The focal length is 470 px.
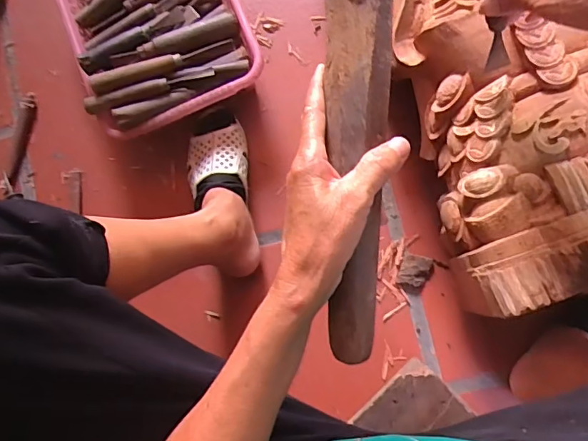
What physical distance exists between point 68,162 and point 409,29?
527 mm

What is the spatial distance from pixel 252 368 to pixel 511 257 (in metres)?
0.261

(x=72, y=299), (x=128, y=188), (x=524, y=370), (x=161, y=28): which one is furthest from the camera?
(x=128, y=188)

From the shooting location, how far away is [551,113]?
43.3 centimetres

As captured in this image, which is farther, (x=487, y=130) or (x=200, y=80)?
(x=200, y=80)

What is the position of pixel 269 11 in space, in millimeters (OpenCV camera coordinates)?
(-37, -312, 703)

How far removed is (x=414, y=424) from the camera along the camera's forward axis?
52.3 centimetres

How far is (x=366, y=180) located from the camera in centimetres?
31.3

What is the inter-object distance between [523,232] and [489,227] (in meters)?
0.030

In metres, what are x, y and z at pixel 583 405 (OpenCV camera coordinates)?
(0.205, 0.131, 0.333)

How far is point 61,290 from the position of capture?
0.293 m

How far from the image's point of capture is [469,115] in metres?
0.482

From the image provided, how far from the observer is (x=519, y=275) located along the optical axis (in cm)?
41.0

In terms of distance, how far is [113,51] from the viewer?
2.005ft

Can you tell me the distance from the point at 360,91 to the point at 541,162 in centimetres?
21.6

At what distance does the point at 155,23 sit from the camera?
0.629 metres

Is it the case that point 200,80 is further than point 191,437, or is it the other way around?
point 200,80

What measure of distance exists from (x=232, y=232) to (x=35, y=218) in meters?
0.286

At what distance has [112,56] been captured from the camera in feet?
2.008

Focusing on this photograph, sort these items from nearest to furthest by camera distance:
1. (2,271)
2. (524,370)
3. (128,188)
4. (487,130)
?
1. (2,271)
2. (487,130)
3. (524,370)
4. (128,188)

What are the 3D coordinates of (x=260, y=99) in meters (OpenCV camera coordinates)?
(-0.049, -0.177, 0.686)

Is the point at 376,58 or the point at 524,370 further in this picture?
the point at 524,370

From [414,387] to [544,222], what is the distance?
23.2 centimetres
